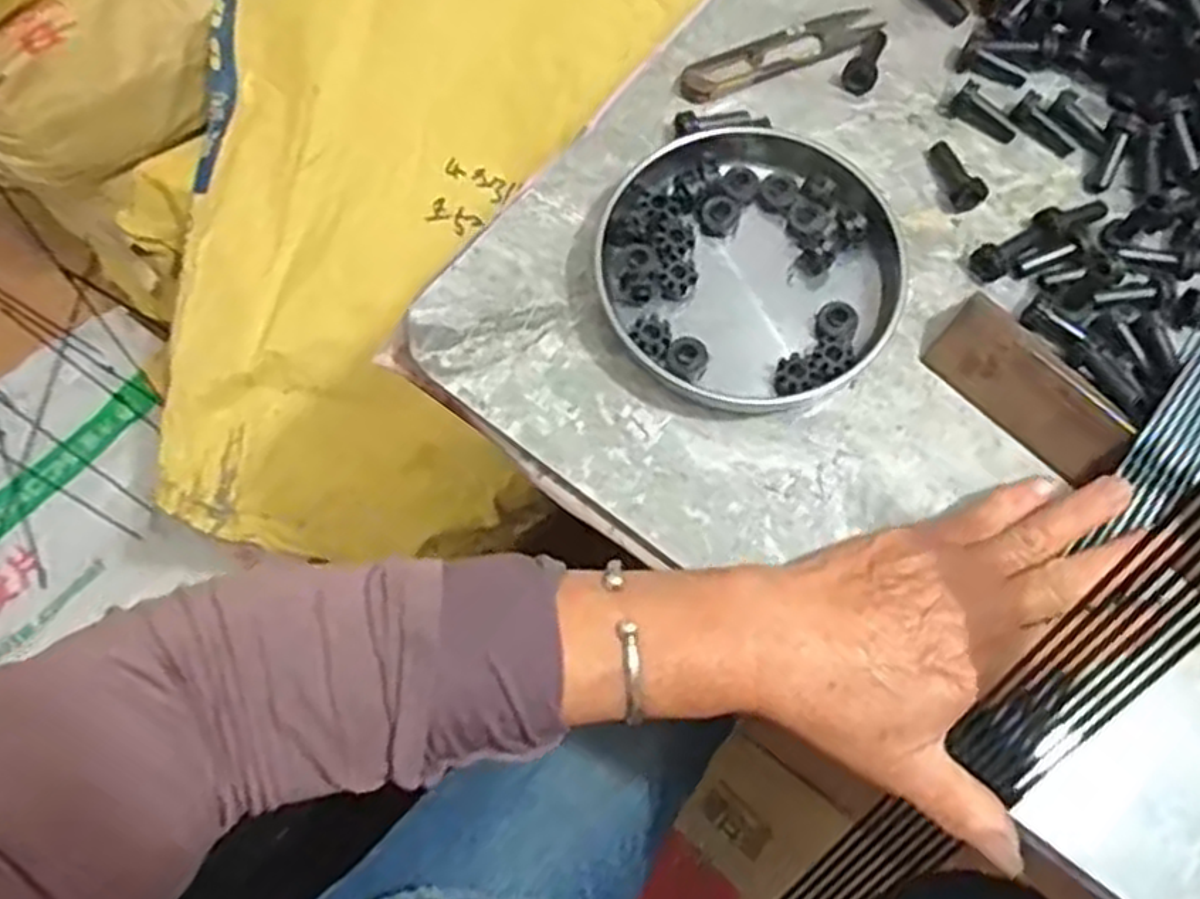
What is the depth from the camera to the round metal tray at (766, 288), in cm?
43.1
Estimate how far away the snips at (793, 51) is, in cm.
48.9
